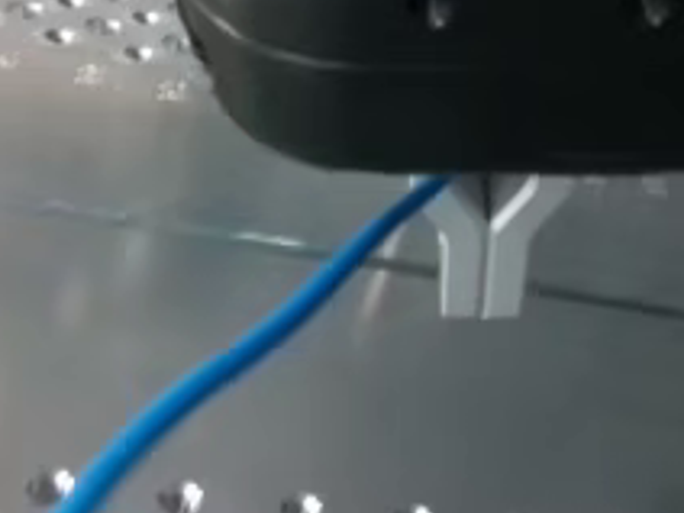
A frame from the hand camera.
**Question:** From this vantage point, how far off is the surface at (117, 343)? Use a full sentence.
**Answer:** The surface at (117, 343) is at a depth of 18.4 cm.

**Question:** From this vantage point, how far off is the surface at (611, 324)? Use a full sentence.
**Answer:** The surface at (611, 324) is at a depth of 22.8 cm.

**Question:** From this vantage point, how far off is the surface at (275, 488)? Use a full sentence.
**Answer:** The surface at (275, 488) is at a depth of 16.8 cm.

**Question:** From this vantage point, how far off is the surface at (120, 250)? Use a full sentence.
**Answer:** The surface at (120, 250) is at a depth of 20.4 cm.

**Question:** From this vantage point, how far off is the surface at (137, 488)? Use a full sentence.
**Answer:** The surface at (137, 488) is at a depth of 16.2 cm.

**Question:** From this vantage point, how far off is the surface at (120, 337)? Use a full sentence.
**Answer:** The surface at (120, 337) is at a depth of 18.6 cm.

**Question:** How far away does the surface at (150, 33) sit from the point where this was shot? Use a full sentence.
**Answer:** In this image, the depth of the surface at (150, 33) is roughly 27.3 cm.

